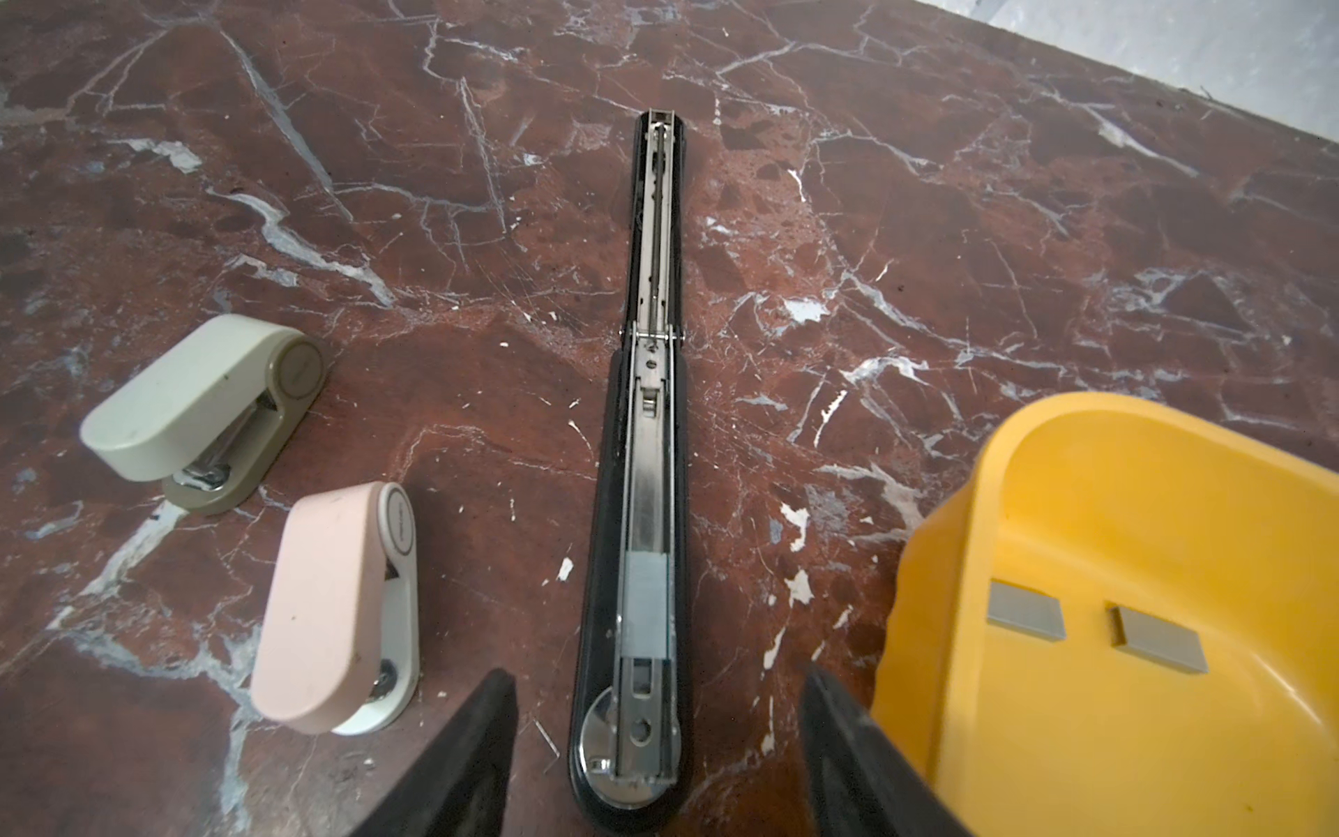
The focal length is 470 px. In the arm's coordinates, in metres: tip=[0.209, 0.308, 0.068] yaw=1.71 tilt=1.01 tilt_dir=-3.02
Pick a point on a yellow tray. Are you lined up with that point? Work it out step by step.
Yellow tray: pixel (942, 579)
Where the gripper would land if lowered straight down: (644, 698)
Offset right in the image ≈ 0.075 m
Offset up in the image ≈ 0.023 m
Image right, in the arm's axes = (cos(yaw), sin(yaw)) = (cos(1.71), sin(1.71)) = (-0.139, 0.990)
Image up, in the arm's axes = (-sin(yaw), cos(yaw)) = (-0.990, -0.139)
Move = offset right × image right + offset up × image up = 0.075 × (-0.139, 0.990) + 0.023 × (-0.990, -0.139) = (-0.033, 0.071) m
Goal = tip + move = (0.209, 0.308) + (-0.033, 0.071) = (0.176, 0.379) m
Length of the move = √((-0.033)² + 0.071²) = 0.078 m
Lined up (within 0.02 m)? 0.078 ≥ 0.02, so no
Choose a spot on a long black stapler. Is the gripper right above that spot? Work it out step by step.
Long black stapler: pixel (656, 290)
Where the gripper would land if lowered straight down: (644, 698)
Offset right in the image ≈ 0.005 m
Offset up in the image ≈ 0.137 m
Image right, in the arm's axes = (cos(yaw), sin(yaw)) = (cos(1.71), sin(1.71)) = (-0.139, 0.990)
Image up, in the arm's axes = (-sin(yaw), cos(yaw)) = (-0.990, -0.139)
Move = offset right × image right + offset up × image up = 0.005 × (-0.139, 0.990) + 0.137 × (-0.990, -0.139) = (-0.136, -0.014) m
Goal = tip + move = (0.209, 0.308) + (-0.136, -0.014) = (0.073, 0.294) m
Length of the move = √((-0.136)² + (-0.014)²) = 0.137 m
Lined up (within 0.02 m)? 0.137 ≥ 0.02, so no
